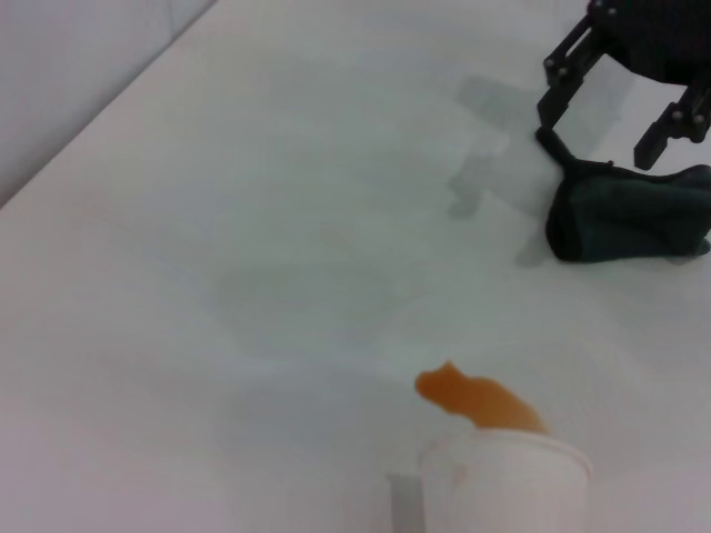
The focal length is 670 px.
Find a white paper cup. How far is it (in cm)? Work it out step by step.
Position in the image: (490, 480)
Opposite edges: (422, 481), (588, 481)
Apparent size = 588 − 422 = 166 px
True size ≈ 6.9 cm
Depth = focal length × true size / apparent size = 670 × 6.9 / 166 = 27.8 cm
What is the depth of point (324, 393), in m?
0.36
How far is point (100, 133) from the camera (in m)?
0.48
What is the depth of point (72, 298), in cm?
38.7
